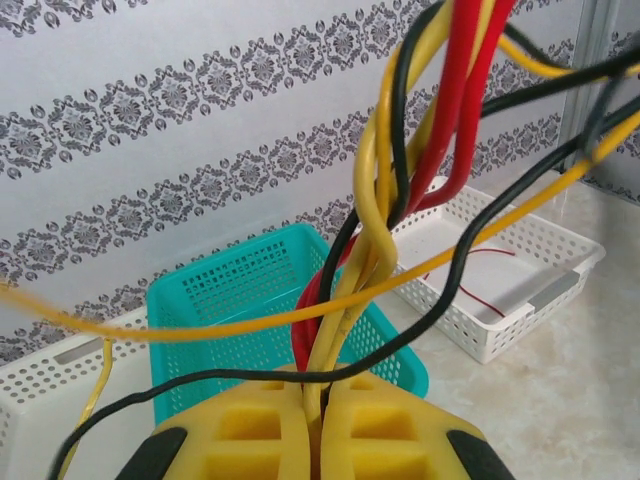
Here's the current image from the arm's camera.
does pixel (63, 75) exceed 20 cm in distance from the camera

yes

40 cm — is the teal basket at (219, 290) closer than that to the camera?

no

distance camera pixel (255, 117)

about 54 cm

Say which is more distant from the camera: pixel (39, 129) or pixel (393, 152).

pixel (39, 129)

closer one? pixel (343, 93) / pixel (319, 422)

pixel (319, 422)

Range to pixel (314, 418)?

about 7 cm

